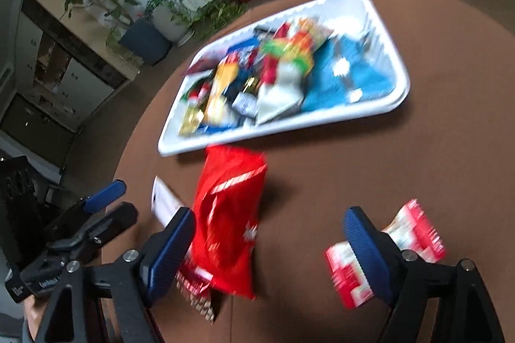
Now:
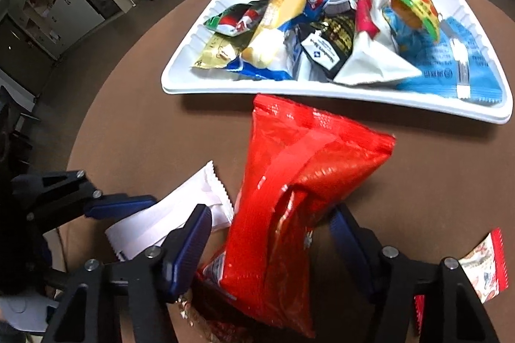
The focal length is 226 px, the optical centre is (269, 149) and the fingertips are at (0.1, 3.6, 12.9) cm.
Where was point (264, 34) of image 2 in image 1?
[213, 102]
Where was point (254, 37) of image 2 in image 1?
[208, 105]
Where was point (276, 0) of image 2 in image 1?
[219, 72]
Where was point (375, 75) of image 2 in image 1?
[274, 112]
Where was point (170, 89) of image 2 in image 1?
[164, 153]
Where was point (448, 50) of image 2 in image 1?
[330, 69]
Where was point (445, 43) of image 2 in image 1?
[328, 64]
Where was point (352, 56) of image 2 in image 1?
[258, 104]
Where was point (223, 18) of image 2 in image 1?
[190, 94]
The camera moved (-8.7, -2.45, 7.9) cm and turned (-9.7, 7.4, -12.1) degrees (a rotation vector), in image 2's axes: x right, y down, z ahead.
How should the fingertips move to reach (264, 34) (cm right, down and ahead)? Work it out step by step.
Same point in image 1: (213, 102)
Lens distortion: noticeable, but triangulation still works here
Without the rotation = (213, 102) rotated by (9.7, -7.4, 12.1) degrees = (193, 42)
Disparity in x = 193 − 264 = -71 px
Pixels from centre = 193 − 269 = -76 px
Depth = (focal length × move right − pixels from centre × move ahead) ÷ disparity = (226 × (-8.7) − (-76) × 7.9) ÷ (-71) = (-1966.2 − (-600.4)) ÷ (-71) = -1365.8 ÷ (-71) = 19.2 cm
Right of the camera ≈ -0.5 cm
Down from the camera ≈ -10.7 cm
From the fingertips = (right, down, depth) − fingertips = (-0.5, -10.7, 19.2) − (0.1, 3.6, 12.9) = (-0.6, -14.3, 6.3) cm
Between the fingers? no
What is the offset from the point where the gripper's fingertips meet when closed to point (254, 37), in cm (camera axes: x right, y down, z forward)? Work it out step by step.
Same point in image 1: (208, 105)
Lens distortion: noticeable, but triangulation still works here
Without the rotation = (208, 105) rotated by (9.7, -7.4, 12.1) degrees = (187, 44)
Disparity in x = 187 − 254 = -67 px
Pixels from centre = 187 − 269 = -82 px
Depth = (focal length × move right − pixels from centre × move ahead) ÷ disparity = (226 × (-8.7) − (-82) × 7.9) ÷ (-67) = (-1966.2 − (-647.8)) ÷ (-67) = -1318.4 ÷ (-67) = 19.7 cm
Right of the camera ≈ -1.4 cm
Down from the camera ≈ -10.7 cm
From the fingertips = (right, down, depth) − fingertips = (-1.4, -10.7, 19.7) − (0.1, 3.6, 12.9) = (-1.5, -14.3, 6.8) cm
Between the fingers? no
